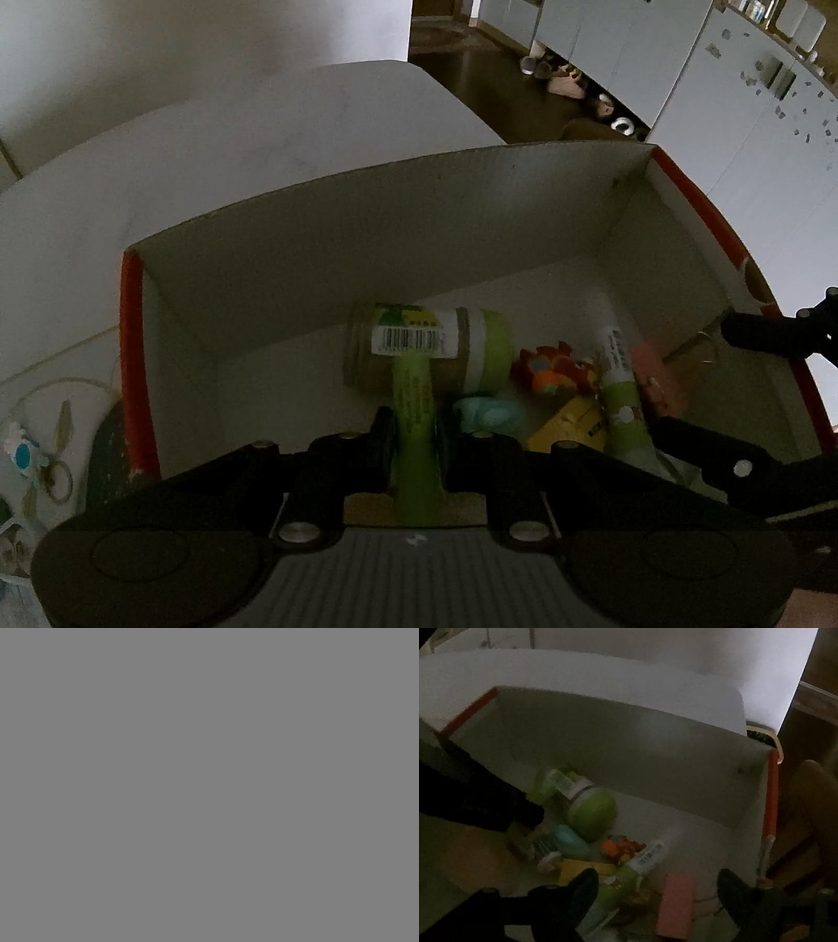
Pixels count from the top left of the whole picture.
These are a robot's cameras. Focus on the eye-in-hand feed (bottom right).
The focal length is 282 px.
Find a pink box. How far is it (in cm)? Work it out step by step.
Pixel: (675, 906)
Endpoints: (659, 904), (693, 910)
Size in pixels = sqrt((693 - 659)^2 + (910 - 904)^2) = 35 px
True size: about 2.5 cm
Distance = focal length * true size / size in pixels = 282 * 2.5 / 35 = 20.1 cm
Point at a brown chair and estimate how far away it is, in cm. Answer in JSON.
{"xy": [827, 815], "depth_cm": 30.2}
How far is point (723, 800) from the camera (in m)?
0.258
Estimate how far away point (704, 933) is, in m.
0.211
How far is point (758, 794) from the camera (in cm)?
21.2
